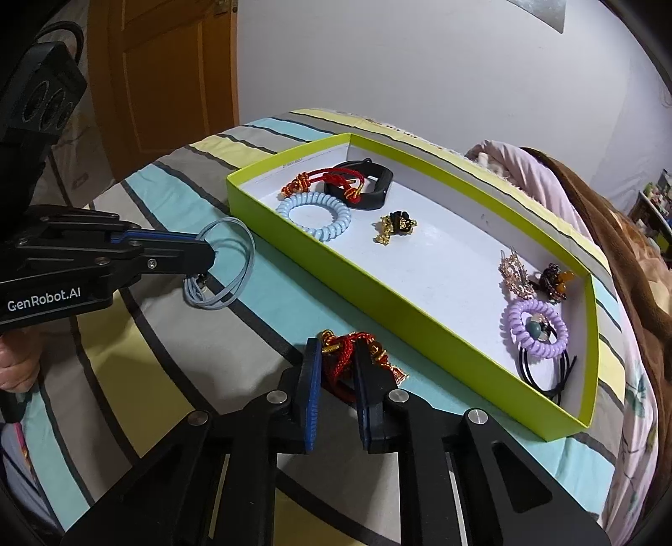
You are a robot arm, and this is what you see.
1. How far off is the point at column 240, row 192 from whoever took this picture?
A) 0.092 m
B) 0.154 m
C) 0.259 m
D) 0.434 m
B
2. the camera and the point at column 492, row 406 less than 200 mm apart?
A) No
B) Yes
B
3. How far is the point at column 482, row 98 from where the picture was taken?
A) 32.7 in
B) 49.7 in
A
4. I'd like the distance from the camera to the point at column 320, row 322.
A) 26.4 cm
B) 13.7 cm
B
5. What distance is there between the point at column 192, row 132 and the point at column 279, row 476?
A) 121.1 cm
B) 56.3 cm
A
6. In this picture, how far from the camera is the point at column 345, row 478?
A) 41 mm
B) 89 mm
B
